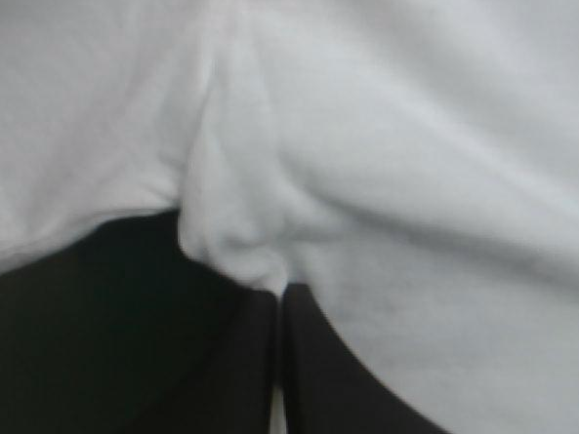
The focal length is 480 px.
please estimate depth for the spot at pixel (408, 128)
Report lengths in cm. Roughly is fine. Just the number.
Answer:
11
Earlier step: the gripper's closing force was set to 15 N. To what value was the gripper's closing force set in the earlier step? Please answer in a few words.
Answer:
15 N
Say which is more distant from the camera: the surface at (409, 254) or the surface at (206, 24).
Answer:
surface at (409, 254)
how far away is the spot at pixel (408, 128) from the surface at (166, 228)
Report lengths in cm. Roughly is fine. Just the number.
Answer:
6
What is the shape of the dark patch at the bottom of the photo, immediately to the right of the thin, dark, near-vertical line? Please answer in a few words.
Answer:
Roughly triangular
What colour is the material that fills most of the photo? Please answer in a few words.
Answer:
White
please estimate depth for the surface at (166, 228)
Report lengths in cm. Roughly is fine. Just the number.
Answer:
12
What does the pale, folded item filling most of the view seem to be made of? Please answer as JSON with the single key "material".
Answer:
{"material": "fabric"}
